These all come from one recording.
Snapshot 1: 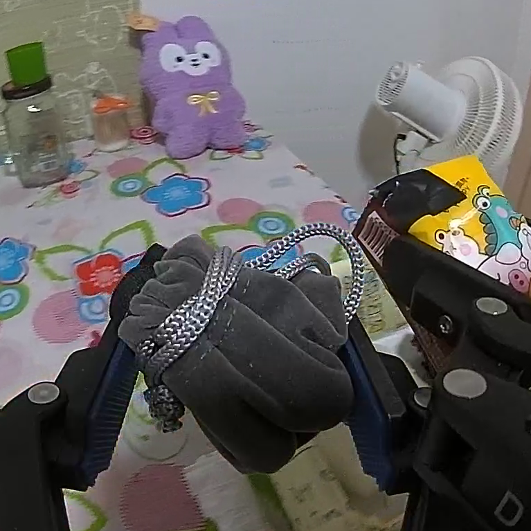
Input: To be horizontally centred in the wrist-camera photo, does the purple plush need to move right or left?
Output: right
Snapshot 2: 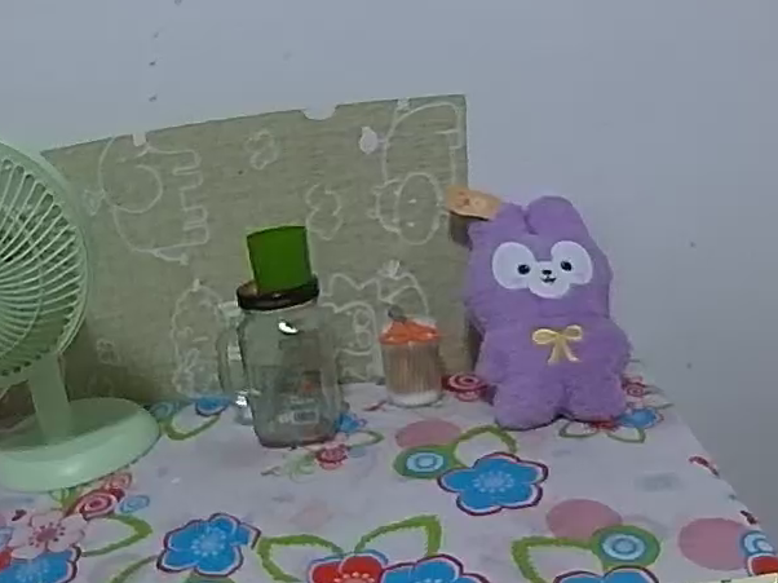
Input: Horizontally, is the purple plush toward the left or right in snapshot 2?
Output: right
